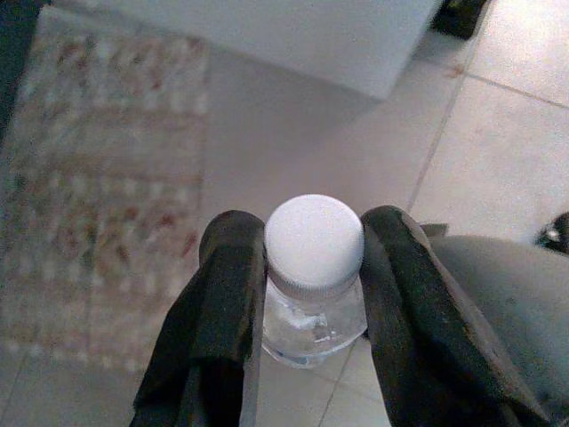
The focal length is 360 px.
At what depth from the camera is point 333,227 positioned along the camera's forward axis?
94 mm

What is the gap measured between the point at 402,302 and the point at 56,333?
0.841 metres

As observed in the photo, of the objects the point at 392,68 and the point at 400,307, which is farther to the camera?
the point at 392,68

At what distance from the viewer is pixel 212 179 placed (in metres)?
0.660

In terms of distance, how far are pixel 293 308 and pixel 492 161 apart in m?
0.613

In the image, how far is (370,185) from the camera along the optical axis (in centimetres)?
62.3

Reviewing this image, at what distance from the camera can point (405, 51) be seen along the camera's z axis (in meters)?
0.419

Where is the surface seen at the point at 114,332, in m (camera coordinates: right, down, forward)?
(-0.340, 0.233, 0.703)

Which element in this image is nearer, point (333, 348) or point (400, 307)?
point (400, 307)

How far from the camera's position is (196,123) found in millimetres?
656

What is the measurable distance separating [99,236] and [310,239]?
0.704 meters

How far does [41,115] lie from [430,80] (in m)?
0.719

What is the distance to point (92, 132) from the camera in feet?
2.229

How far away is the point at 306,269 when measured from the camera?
89 millimetres

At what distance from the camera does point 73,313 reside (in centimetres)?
70.9

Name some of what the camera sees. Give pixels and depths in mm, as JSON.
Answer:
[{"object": "white cap", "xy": [313, 237], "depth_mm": 93}, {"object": "patterned rug", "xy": [98, 178], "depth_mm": 684}]

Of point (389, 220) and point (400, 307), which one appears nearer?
point (400, 307)

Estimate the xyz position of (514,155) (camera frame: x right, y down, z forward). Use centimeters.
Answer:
(37.7, -9.6, 59.8)
